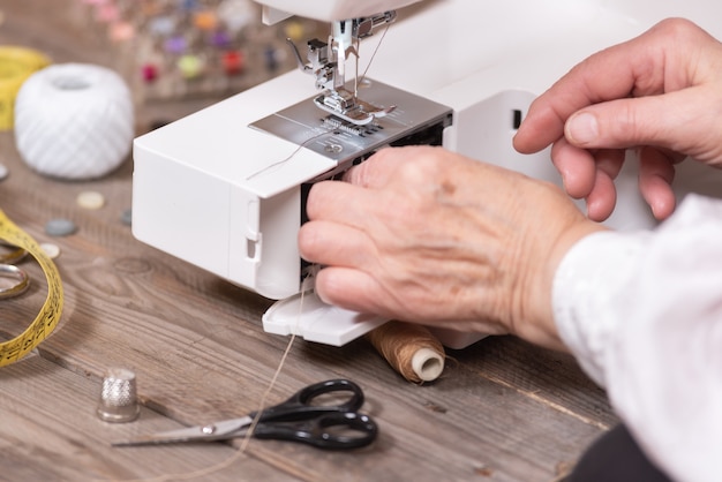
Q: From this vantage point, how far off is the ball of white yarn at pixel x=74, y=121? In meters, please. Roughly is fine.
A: approximately 0.93 meters
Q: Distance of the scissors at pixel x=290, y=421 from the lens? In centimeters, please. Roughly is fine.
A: approximately 75 centimeters
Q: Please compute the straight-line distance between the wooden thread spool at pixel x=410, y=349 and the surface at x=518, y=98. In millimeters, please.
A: approximately 136 millimeters
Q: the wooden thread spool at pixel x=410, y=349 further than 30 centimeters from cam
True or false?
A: true
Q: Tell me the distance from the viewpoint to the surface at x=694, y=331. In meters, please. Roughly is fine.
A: approximately 0.65 meters
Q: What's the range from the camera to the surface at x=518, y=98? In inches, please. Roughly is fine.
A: approximately 33 inches
